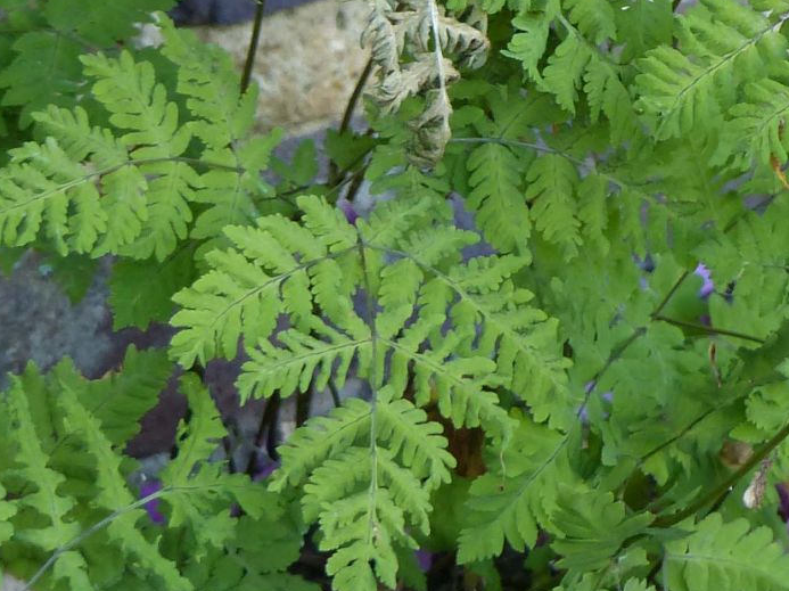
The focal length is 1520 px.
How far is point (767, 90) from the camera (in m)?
0.58
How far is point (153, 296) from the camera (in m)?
0.64
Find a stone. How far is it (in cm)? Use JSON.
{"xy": [298, 68], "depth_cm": 79.9}
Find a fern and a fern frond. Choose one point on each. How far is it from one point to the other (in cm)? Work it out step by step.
Fern: at (371, 350), depth ≈ 57.6 cm
Fern frond: at (118, 497), depth ≈ 58.9 cm
Gap in the image plane ≈ 11.4 cm
Depth gap = 58.9 − 57.6 = 1.3 cm
Distance = √(gap in the image plane² + depth gap²) = √(11.4² + 1.3²) = 11.5 cm
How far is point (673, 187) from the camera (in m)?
0.63
